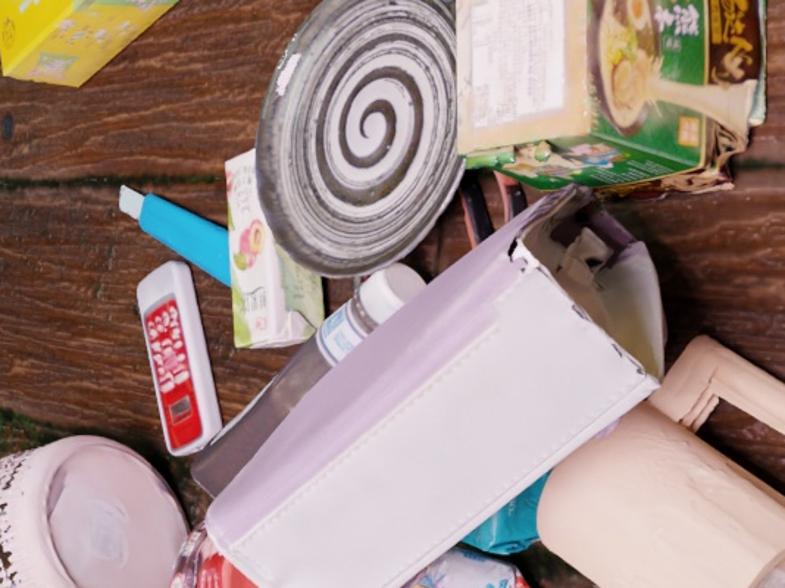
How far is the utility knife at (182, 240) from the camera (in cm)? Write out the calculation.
Opposite edges: (120, 188), (229, 261)
Actual span across the line of sight ≈ 9.3 cm
Span in pixels = √((229 - 120)² + (261 - 188)²) = 131 px
Focal length ≈ 1350 px
Depth = focal length · actual span / span in pixels = 1350 · 9.3 / 131 = 95.8 cm
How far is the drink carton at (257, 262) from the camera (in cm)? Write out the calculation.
Opposite edges: (252, 150), (263, 349)
Actual span across the line of sight ≈ 12.6 cm
Span in pixels = √((263 - 252)² + (349 - 150)²) = 199 px
Depth = focal length · actual span / span in pixels = 1350 · 12.6 / 199 = 85.5 cm
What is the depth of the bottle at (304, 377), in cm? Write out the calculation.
Opposite edges: (195, 483), (411, 267)
Actual span across the line of sight ≈ 18.2 cm
Span in pixels = √((411 - 195)² + (483 - 267)²) = 305 px
Depth = focal length · actual span / span in pixels = 1350 · 18.2 / 305 = 80.6 cm
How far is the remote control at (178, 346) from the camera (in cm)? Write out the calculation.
Opposite edges: (161, 264), (198, 451)
Actual span across the line of sight ≈ 13.6 cm
Span in pixels = √((198 - 161)² + (451 - 264)²) = 191 px
Depth = focal length · actual span / span in pixels = 1350 · 13.6 / 191 = 96.1 cm
